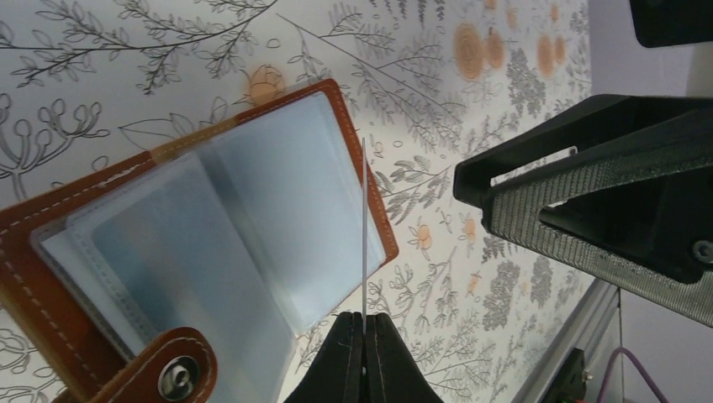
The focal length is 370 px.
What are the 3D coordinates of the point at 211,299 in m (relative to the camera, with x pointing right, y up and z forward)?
(-0.050, -0.034, 0.124)

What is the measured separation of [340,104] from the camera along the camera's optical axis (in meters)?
0.18

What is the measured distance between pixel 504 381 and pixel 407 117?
0.26 meters

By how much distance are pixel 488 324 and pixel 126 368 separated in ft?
0.94

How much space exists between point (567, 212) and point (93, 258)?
170mm

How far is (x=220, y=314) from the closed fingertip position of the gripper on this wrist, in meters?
0.06

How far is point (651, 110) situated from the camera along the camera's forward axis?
13.7cm

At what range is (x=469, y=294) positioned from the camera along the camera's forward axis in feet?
0.92

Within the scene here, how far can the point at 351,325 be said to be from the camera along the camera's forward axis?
0.08 m

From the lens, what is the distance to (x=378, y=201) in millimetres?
199

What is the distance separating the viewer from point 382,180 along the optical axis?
211 millimetres

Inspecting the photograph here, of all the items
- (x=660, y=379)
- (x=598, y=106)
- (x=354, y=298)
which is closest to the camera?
(x=598, y=106)

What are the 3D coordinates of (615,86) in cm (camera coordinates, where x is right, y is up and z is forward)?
(36.2, 16.1, 50.6)

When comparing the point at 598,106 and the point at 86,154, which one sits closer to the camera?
the point at 86,154

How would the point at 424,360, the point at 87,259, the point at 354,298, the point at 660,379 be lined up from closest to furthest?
the point at 87,259 < the point at 354,298 < the point at 424,360 < the point at 660,379

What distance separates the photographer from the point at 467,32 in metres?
0.26

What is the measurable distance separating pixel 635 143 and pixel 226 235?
0.14 m

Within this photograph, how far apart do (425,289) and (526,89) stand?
21.8 centimetres

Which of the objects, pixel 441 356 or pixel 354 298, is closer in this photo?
pixel 354 298

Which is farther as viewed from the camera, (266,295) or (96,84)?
(266,295)

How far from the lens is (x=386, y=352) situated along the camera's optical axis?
0.227 ft

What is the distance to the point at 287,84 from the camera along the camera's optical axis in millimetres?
165

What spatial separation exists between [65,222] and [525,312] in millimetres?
370

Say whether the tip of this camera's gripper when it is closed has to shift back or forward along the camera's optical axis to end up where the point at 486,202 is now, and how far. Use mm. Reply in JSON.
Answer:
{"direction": "forward", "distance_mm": 20}

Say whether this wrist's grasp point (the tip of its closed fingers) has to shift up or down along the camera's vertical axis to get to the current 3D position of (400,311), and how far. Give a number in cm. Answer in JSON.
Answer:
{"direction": "down", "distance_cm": 3.5}

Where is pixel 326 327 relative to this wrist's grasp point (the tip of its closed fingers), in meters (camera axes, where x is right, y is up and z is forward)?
(-0.018, -0.031, 0.092)

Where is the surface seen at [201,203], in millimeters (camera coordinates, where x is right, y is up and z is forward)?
(-55, -1, 128)
